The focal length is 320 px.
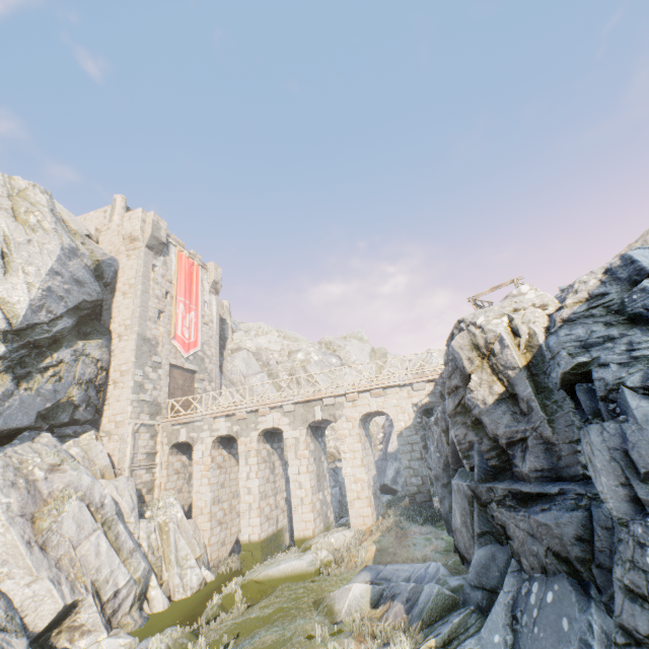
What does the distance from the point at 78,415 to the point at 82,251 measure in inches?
361

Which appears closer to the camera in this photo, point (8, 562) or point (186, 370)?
point (8, 562)

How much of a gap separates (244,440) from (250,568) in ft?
20.4

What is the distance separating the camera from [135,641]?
1046 cm

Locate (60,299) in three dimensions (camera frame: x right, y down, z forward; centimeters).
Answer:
(-1314, -124, 1614)

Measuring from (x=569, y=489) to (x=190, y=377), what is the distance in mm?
23835

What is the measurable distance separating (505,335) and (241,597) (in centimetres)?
1221

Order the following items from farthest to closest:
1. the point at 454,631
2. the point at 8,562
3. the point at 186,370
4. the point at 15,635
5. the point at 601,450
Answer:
the point at 186,370 → the point at 8,562 → the point at 15,635 → the point at 454,631 → the point at 601,450

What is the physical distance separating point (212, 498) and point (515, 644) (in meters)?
16.2

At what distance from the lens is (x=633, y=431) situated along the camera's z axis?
194 inches

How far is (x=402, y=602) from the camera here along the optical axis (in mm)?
8367

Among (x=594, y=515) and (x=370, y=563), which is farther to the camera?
(x=370, y=563)

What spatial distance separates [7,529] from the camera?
10695mm

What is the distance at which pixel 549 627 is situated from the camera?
5.75 metres

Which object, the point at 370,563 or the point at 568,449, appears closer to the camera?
the point at 568,449

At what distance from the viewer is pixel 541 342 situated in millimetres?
7367

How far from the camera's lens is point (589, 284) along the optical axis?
7.42m

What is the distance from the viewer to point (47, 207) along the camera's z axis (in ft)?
57.5

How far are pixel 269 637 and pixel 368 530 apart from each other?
8242 mm

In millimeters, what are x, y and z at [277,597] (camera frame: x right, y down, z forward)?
(-1535, 8896, 10562)

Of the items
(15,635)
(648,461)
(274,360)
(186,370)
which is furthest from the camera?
(274,360)

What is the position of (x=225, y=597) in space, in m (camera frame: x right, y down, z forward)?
(-3.44, 9.51, 11.29)

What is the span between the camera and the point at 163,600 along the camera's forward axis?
13938 millimetres
